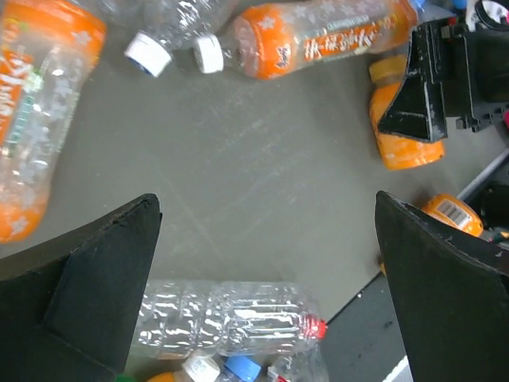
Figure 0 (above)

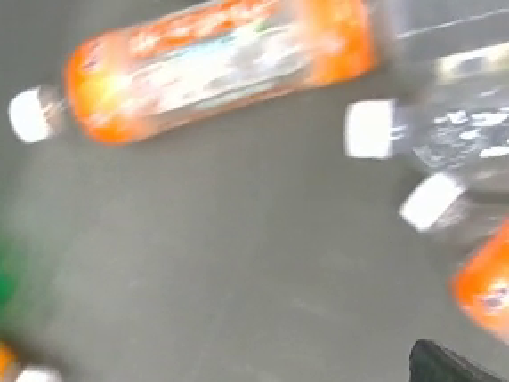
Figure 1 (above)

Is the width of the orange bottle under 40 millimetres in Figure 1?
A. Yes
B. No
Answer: B
